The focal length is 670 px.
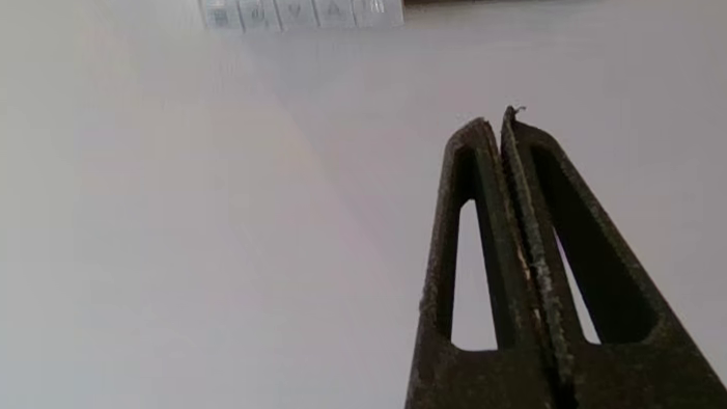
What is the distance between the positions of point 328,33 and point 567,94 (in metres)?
0.123

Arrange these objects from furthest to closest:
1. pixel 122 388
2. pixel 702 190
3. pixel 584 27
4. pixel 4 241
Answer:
1. pixel 122 388
2. pixel 4 241
3. pixel 702 190
4. pixel 584 27

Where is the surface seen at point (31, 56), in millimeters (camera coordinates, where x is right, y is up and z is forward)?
(-167, 75, 344)

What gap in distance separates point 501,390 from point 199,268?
38.6cm

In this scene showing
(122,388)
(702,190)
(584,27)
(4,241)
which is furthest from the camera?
(122,388)

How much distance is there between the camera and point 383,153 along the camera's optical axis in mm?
363

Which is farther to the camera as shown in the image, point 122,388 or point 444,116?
point 122,388

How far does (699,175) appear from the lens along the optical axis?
0.358 m

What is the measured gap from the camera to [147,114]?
360 millimetres

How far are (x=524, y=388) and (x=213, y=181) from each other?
32.9cm

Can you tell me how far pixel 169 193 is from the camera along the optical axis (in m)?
0.401

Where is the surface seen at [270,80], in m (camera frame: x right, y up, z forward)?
(-0.046, 0.062, 0.337)

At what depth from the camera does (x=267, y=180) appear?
38.4cm

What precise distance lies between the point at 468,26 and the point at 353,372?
0.300 m

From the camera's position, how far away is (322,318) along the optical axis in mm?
469

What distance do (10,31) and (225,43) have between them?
108mm

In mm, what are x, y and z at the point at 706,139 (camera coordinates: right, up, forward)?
(184, 34, 342)

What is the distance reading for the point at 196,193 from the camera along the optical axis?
399 mm

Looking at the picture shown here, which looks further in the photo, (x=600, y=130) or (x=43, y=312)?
(x=43, y=312)

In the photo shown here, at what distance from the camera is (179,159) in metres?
0.379

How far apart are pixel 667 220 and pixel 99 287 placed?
1.212 feet

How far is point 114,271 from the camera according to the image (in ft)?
1.485

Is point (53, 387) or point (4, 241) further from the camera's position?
point (53, 387)
